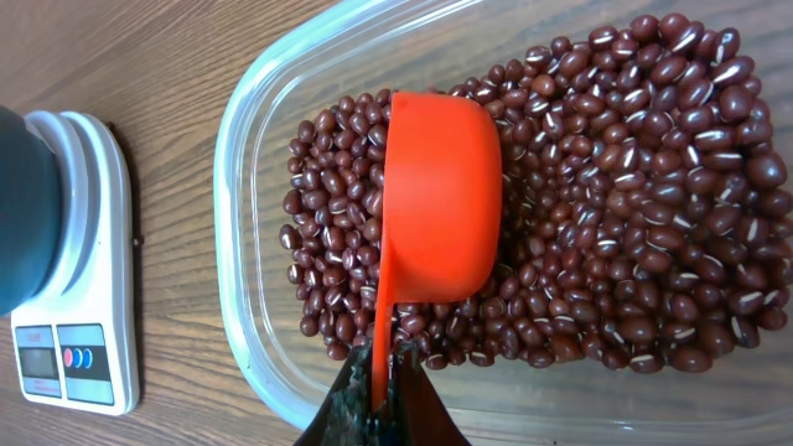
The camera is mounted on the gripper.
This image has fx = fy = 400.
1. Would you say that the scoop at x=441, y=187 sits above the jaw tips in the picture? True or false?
true
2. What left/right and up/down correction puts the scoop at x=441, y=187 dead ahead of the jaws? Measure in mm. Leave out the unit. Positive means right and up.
11, 39
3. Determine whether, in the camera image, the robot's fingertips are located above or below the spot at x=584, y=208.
below
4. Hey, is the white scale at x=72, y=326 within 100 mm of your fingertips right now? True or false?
false
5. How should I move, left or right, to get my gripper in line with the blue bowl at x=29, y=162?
left
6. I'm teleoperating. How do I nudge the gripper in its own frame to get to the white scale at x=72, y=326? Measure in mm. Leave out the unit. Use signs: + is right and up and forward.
-227, -113, 151
